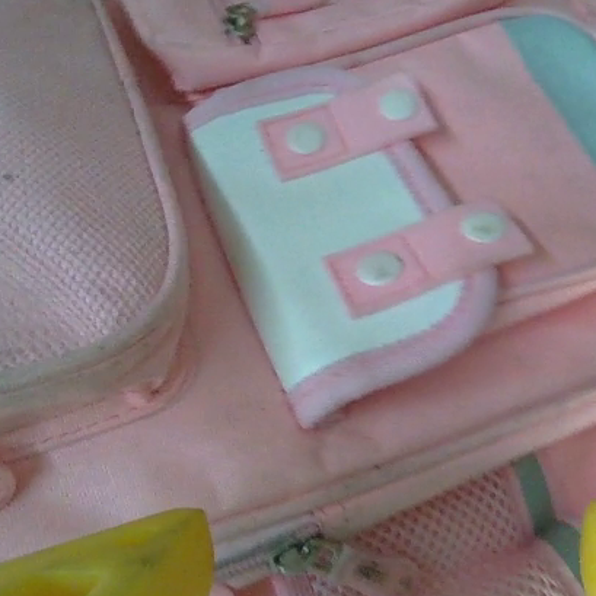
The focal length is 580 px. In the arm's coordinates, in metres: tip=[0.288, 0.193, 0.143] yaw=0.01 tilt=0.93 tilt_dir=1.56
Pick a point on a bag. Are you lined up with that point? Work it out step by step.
Bag: at (563, 316)
Spot straight below the gripper: (386, 566)
Error right in the image ≈ 0.057 m
Error up in the image ≈ 0.071 m
Image right, in the arm's axes = (cos(yaw), sin(yaw)) = (cos(0.01), sin(0.01)) = (1.000, 0.010)
Image up, in the arm's axes = (-sin(yaw), cos(yaw)) = (-0.010, 1.000)
Move = error right × image right + error up × image up = 0.057 × (1.000, 0.010) + 0.071 × (-0.010, 1.000) = (0.056, 0.072) m
New position = tip + move = (0.288, 0.193) + (0.056, 0.072) = (0.344, 0.265) m
Distance to move = √(0.056² + 0.072²) = 0.091 m
Lined up (within 0.02 m)? 0.091 ≥ 0.02, so no
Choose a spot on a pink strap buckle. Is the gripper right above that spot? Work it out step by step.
Pink strap buckle: at (382, 114)
Spot straight below the gripper: (386, 566)
Error right in the image ≈ 0.001 m
Error up in the image ≈ 0.139 m
Image right, in the arm's axes = (cos(yaw), sin(yaw)) = (cos(0.01), sin(0.01)) = (1.000, 0.010)
Image up, in the arm's axes = (-sin(yaw), cos(yaw)) = (-0.010, 1.000)
Move = error right × image right + error up × image up = 0.001 × (1.000, 0.010) + 0.139 × (-0.010, 1.000) = (0.000, 0.139) m
New position = tip + move = (0.288, 0.193) + (0.000, 0.139) = (0.288, 0.332) m
Distance to move = √(0.000² + 0.139²) = 0.139 m
Lined up (within 0.02 m)? 0.139 ≥ 0.02, so no
